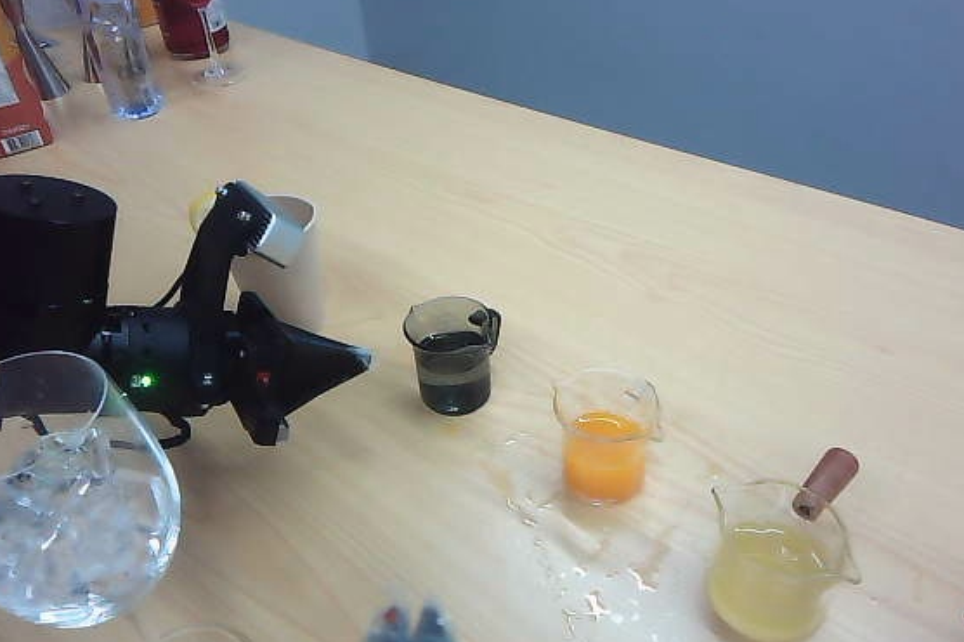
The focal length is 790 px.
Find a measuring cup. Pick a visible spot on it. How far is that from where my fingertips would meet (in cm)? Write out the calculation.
Where the fingertips would meet: pixel (414, 622), depth ≈ 9.6 cm
Measuring cup: pixel (774, 569), depth ≈ 40.7 cm
Ahead = object depth - fingertip depth = 40.7 - 9.6 = 31.1 cm
Right of the fingertips ≈ 15.6 cm
Down from the fingertips ≈ 9.4 cm
Total distance = √(ahead² + right² + down²) = √(31.1² + 15.6² + 9.4²) = 36.0 cm
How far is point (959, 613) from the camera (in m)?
0.41
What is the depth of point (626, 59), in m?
1.56
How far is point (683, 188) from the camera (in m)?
0.76
